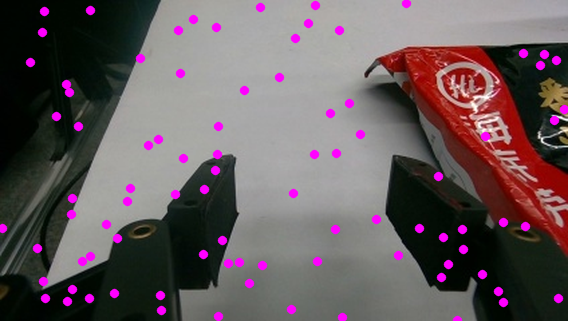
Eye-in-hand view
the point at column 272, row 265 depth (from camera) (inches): 4.5
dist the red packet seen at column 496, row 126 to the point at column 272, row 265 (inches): 4.5
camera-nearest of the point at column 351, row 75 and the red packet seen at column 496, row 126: red packet seen at column 496, row 126
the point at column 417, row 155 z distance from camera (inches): 5.9
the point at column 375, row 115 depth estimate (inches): 6.7
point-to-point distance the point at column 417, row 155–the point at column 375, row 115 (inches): 1.4
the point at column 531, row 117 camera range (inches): 5.2
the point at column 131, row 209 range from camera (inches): 5.2
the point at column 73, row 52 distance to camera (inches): 42.7
